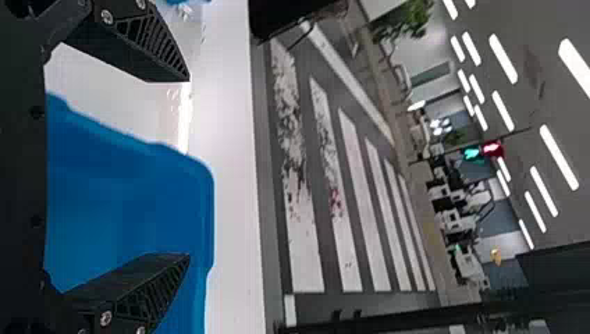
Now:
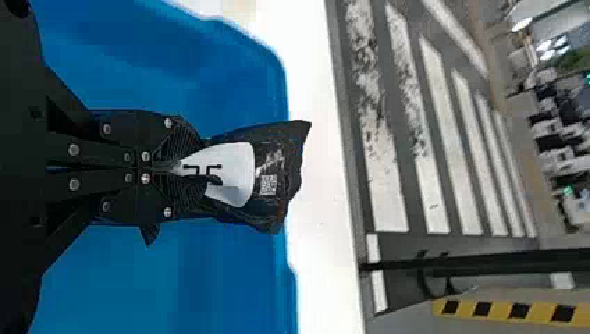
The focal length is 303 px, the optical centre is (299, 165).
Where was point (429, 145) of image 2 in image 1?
[344, 206]
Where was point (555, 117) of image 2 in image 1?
[445, 183]
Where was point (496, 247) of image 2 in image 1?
[402, 302]
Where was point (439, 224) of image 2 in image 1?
[352, 283]
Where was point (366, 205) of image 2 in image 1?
[285, 266]
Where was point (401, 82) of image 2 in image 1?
[321, 148]
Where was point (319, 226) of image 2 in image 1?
[234, 309]
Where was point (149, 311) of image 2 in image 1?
out of view
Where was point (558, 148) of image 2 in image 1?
[448, 209]
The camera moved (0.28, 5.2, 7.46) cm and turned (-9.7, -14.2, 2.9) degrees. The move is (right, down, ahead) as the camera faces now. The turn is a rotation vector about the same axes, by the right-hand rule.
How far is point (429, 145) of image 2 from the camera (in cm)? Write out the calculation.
Same point in image 1: (344, 206)
Lens distortion: small
Corrected for the turn = (344, 206) rotated by (9.7, 14.2, -2.9) degrees = (426, 151)
Parallax in y = 151 - 145 = 6 px, too small to triangulate
Estimated depth: about 275.5 cm
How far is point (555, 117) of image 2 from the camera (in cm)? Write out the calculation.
Same point in image 1: (445, 183)
Lens distortion: small
Corrected for the turn = (445, 183) rotated by (9.7, 14.2, -2.9) degrees = (554, 119)
Parallax in y = 119 - 117 = 2 px, too small to triangulate
Estimated depth: about 622.3 cm
